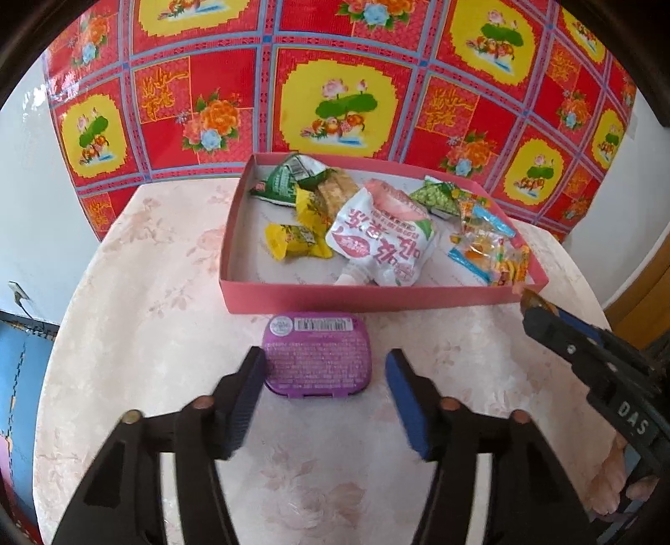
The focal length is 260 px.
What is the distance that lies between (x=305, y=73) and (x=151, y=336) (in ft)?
0.828

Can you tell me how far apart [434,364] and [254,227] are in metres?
0.173

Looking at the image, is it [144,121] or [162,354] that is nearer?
[162,354]

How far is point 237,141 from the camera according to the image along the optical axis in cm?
23.0

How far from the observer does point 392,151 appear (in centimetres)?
25.5

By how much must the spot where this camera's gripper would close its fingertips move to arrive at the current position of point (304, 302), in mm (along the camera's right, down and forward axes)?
(-12, -24, 23)

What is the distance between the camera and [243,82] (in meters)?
0.178

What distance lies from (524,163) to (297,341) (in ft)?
1.223

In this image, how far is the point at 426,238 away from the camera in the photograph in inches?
6.72

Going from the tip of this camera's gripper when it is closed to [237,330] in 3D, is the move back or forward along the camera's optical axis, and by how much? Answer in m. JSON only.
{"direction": "forward", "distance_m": 0.021}

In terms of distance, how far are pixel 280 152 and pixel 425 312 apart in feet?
0.679

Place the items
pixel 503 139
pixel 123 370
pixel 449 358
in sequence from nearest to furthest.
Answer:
pixel 123 370 < pixel 449 358 < pixel 503 139

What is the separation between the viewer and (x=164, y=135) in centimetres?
20.3

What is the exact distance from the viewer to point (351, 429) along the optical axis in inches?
4.89

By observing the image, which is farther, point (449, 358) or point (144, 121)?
point (144, 121)

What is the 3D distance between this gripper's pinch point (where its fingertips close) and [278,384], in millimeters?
30

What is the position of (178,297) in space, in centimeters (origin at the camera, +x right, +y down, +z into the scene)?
(-10.2, 0.8, 15.8)

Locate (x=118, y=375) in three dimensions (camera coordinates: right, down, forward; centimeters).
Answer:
(-13.0, 5.7, 11.5)

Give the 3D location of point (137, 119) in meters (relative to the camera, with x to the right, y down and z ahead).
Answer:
(-0.202, -0.178, 0.175)

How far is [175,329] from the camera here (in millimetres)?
143

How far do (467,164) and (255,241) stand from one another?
273 millimetres

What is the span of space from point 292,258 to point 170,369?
0.116 m

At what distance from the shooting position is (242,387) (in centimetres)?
8.3

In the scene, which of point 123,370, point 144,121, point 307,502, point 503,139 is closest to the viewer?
point 307,502

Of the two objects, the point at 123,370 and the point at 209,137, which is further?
the point at 209,137

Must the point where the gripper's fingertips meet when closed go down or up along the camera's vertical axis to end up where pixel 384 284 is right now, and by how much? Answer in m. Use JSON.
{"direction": "up", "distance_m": 0.036}

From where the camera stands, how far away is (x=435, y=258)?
0.710 feet
